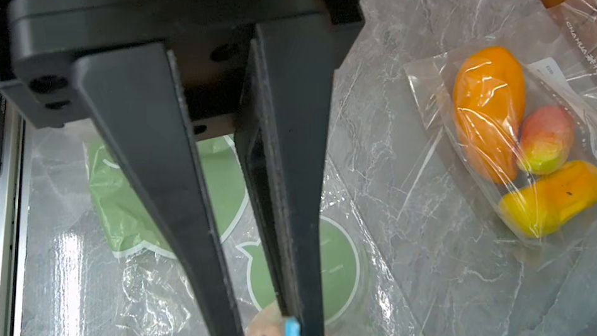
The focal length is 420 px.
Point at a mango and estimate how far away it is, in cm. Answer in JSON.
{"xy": [491, 84], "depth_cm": 47.0}
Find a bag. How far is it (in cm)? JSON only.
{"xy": [558, 105], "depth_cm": 47.6}
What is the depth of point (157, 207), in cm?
9.0
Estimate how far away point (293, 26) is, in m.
0.100
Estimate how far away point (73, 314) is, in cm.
39.7
